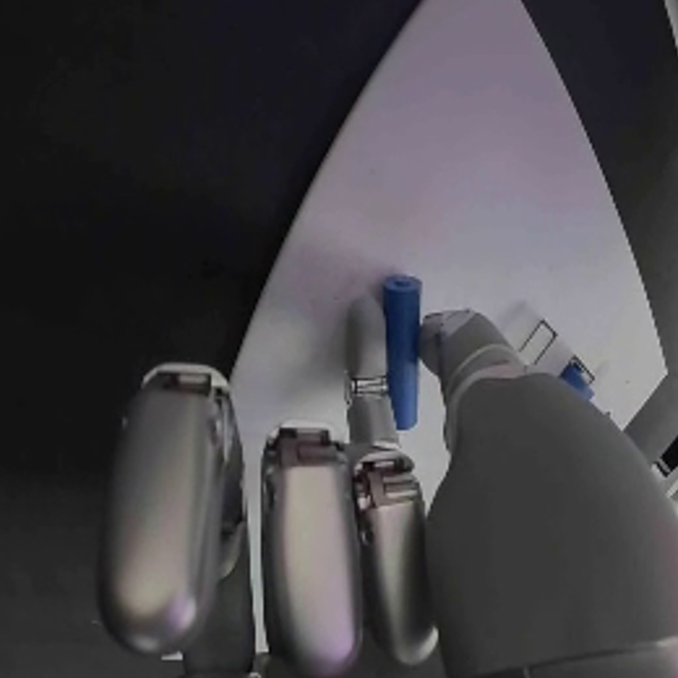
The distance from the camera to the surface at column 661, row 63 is 10.6cm.
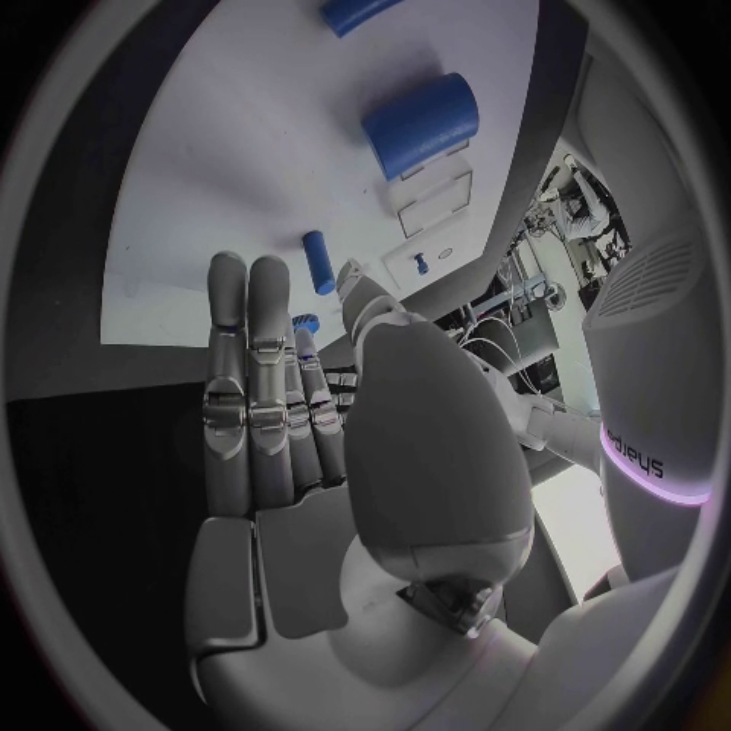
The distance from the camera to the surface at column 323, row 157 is 9.8cm.
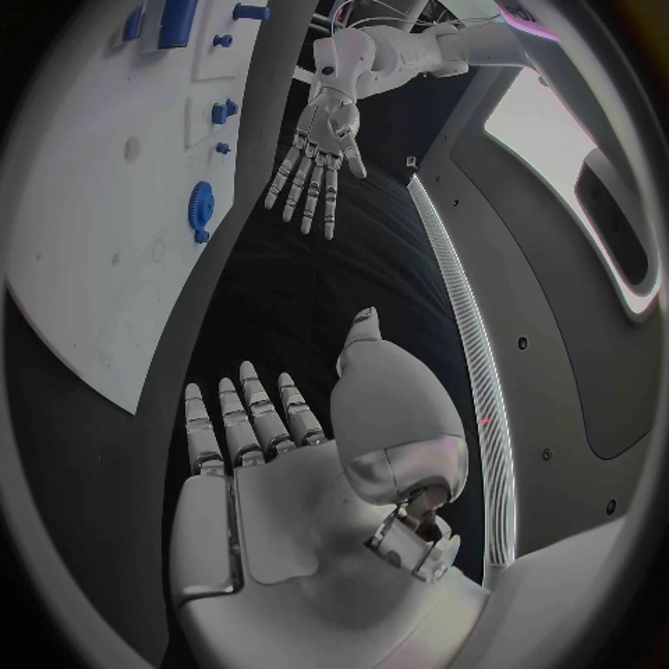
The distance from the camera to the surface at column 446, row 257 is 160.2cm.
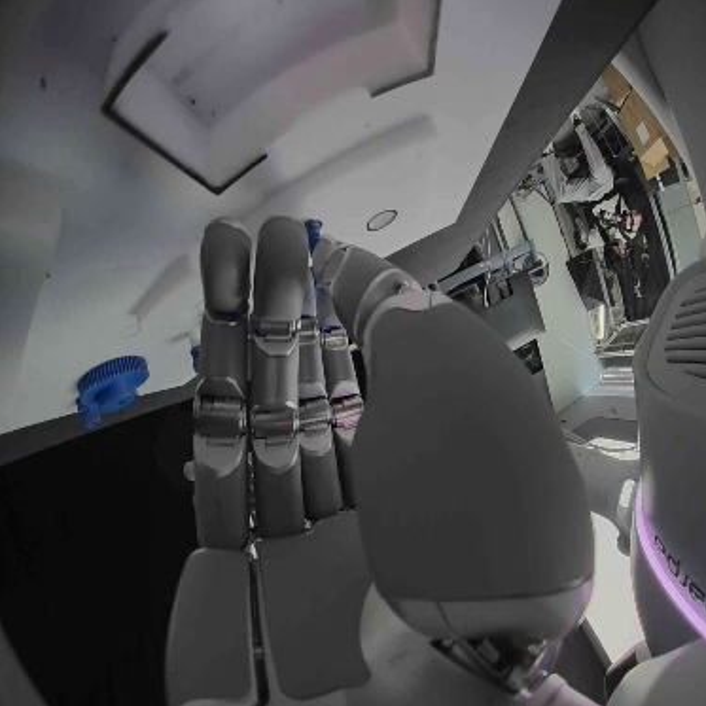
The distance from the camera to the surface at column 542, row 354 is 277.1cm.
